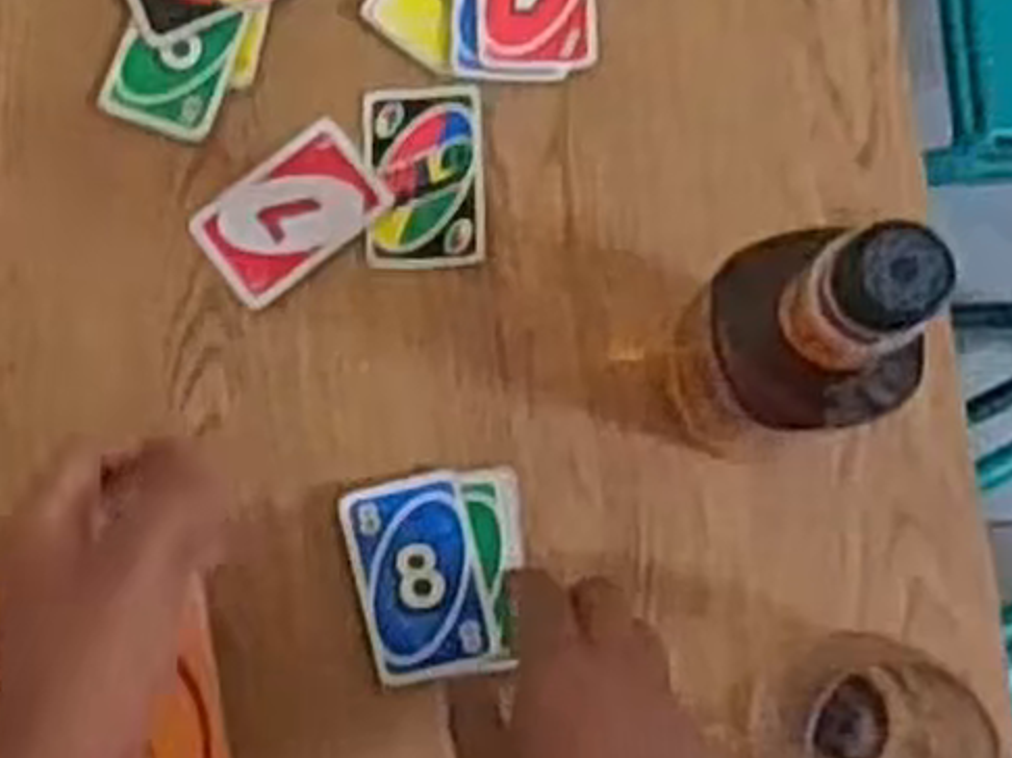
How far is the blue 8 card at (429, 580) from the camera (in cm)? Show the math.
Edges: (429, 471), (428, 686)
True size ≈ 9.6 cm
Size in the image = √((429 − 428)² + (686 − 471)²) = 215 px
Focal length ≈ 1600 px
Depth = focal length × true size ÷ size in the image = 1600 × 9.6 ÷ 215 = 71.4 cm
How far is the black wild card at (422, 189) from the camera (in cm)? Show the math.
Edges: (422, 89), (422, 270)
True size ≈ 8.5 cm
Size in the image = 270 − 89 = 181 px
Depth = focal length × true size ÷ size in the image = 1600 × 8.5 ÷ 181 = 75.1 cm
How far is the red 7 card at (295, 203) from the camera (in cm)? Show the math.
Edges: (215, 274), (366, 160)
True size ≈ 8.9 cm
Size in the image = √((366 − 215)² + (274 − 160)²) = 189 px
Depth = focal length × true size ÷ size in the image = 1600 × 8.9 ÷ 189 = 75.3 cm
